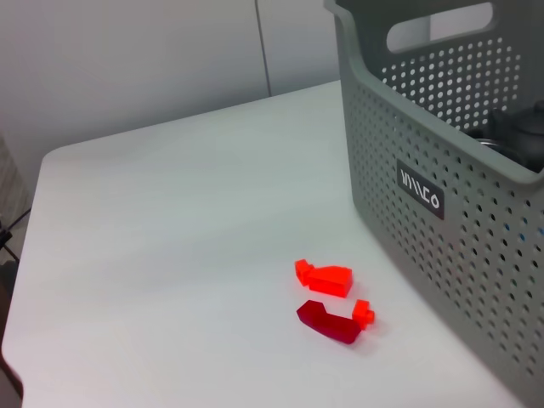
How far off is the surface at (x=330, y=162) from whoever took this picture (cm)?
59.1 cm
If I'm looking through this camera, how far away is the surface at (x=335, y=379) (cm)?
34.9 cm
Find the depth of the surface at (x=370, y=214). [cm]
43.8 cm
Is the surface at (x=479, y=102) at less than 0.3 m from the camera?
no
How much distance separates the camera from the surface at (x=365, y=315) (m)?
0.375 m
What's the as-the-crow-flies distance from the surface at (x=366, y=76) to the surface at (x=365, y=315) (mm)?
170 mm
